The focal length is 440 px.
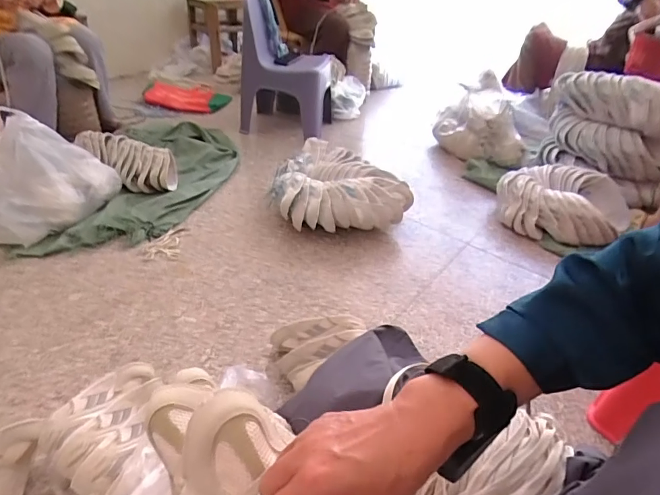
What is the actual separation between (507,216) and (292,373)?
1022mm

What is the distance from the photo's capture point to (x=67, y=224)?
1364mm

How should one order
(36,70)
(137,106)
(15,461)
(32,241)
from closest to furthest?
(15,461) → (32,241) → (36,70) → (137,106)

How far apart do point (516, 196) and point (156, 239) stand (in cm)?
123.0

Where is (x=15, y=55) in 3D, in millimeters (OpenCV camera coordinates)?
(-1075, -657, 1526)

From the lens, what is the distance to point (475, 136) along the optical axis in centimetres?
194.0

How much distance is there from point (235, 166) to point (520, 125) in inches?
57.94

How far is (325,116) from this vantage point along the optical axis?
2.359 meters

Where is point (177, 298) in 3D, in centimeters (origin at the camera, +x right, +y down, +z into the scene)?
(-40.6, 13.6, 118.5)

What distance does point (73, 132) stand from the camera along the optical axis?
5.683ft

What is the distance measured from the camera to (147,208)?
1491 millimetres

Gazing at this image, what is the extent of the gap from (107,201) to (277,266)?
2.104 ft

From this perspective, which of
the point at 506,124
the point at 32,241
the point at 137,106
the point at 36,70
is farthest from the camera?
the point at 137,106

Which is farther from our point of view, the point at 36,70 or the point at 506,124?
the point at 506,124

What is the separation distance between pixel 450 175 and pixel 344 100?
847 millimetres

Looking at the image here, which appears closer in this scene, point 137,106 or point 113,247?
point 113,247

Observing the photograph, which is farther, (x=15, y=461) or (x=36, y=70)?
(x=36, y=70)

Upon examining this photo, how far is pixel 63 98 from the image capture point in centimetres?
173.0

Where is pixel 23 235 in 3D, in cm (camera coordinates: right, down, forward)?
(-88.8, -3.4, 129.4)

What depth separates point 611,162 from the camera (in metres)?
1.760

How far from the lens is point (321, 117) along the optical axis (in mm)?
2365

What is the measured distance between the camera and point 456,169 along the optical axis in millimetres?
1940

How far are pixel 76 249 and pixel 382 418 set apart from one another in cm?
129.2
